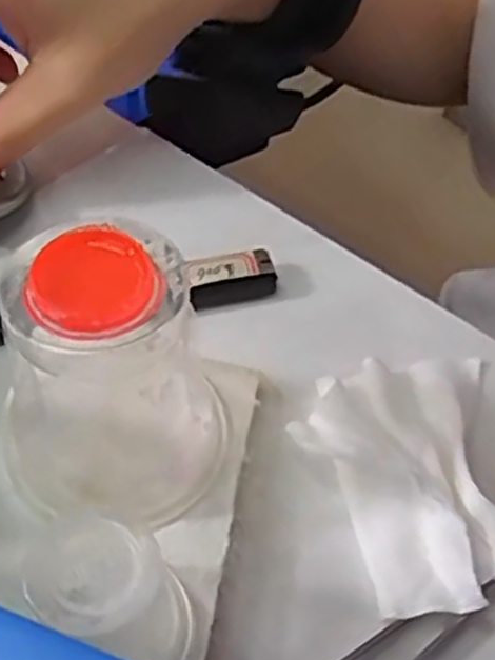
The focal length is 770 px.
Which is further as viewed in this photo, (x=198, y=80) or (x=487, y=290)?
(x=487, y=290)

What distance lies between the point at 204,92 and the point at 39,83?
81 mm

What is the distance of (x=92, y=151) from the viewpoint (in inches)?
11.82

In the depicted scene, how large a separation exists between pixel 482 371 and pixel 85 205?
147 millimetres

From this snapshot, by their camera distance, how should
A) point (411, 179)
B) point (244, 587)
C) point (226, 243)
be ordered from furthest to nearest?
point (411, 179), point (226, 243), point (244, 587)

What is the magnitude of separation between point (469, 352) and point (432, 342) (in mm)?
11

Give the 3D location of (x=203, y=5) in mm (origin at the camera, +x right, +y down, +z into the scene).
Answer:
(-15, -101, 257)

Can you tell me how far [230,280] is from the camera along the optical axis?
24.6 cm

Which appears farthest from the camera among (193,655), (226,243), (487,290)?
(487,290)

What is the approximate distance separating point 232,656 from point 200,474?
0.152ft

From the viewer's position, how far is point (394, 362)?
23.9 centimetres

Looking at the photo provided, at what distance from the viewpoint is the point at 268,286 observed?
249 mm

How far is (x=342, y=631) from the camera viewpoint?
7.20 inches

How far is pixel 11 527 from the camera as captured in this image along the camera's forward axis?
0.185 meters

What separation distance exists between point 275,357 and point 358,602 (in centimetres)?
8.0

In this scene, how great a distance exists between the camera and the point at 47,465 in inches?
7.64

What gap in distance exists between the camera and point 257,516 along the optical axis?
201 mm

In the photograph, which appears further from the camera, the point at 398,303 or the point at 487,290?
the point at 487,290

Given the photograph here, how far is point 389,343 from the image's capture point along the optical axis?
0.244 metres

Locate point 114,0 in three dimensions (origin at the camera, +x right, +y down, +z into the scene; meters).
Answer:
(-0.040, -0.096, 0.237)

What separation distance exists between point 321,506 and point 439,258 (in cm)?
90.4

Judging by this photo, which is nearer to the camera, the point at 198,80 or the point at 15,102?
the point at 15,102

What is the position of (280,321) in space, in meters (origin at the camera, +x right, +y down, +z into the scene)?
(0.010, -0.002, 0.248)
